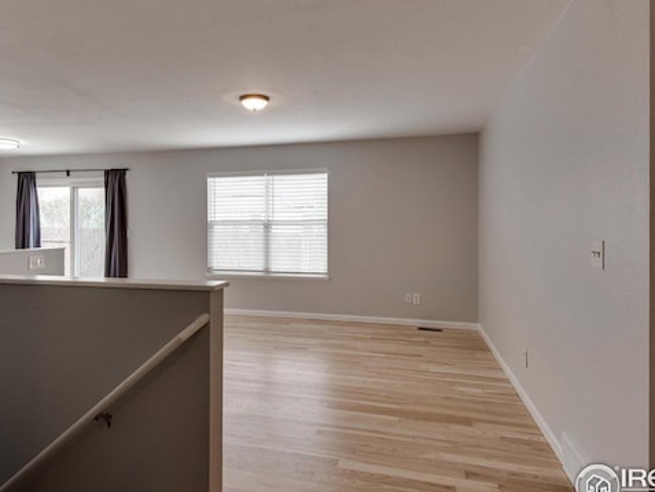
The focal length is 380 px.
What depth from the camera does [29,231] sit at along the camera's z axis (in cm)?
586

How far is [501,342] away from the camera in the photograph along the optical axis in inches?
142

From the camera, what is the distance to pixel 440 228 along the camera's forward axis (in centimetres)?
495

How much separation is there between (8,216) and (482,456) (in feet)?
24.8

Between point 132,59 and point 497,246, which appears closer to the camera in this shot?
point 132,59

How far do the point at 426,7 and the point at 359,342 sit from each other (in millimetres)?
3275

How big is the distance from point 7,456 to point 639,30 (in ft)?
10.8

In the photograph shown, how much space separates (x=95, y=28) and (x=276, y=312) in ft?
13.3

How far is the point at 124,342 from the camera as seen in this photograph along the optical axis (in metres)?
1.63

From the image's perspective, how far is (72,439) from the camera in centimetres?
167

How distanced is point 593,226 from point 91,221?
6.58 metres

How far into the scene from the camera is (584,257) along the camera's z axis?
71.5 inches

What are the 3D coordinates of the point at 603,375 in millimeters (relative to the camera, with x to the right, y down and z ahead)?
(1163, 549, 1678)

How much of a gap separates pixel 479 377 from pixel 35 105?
4.79 m

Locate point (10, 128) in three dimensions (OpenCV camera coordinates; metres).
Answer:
(-3.77, -1.39, 4.20)

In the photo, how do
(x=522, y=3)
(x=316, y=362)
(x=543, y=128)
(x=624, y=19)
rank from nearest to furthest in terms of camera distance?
(x=624, y=19), (x=522, y=3), (x=543, y=128), (x=316, y=362)

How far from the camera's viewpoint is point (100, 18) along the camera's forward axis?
198 cm

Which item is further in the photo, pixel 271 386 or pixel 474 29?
pixel 271 386

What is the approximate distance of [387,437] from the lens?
7.67 ft

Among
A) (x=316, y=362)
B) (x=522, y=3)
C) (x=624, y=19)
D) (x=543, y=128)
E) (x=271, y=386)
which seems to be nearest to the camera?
(x=624, y=19)

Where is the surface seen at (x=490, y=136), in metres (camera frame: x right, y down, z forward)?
(1.69, -1.14, 4.02)

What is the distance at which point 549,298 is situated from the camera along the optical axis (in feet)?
7.47
